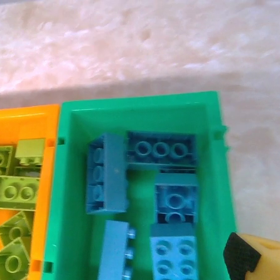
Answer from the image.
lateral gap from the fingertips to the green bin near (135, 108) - Right by 0.023 m.
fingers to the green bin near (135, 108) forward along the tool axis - 0.112 m.
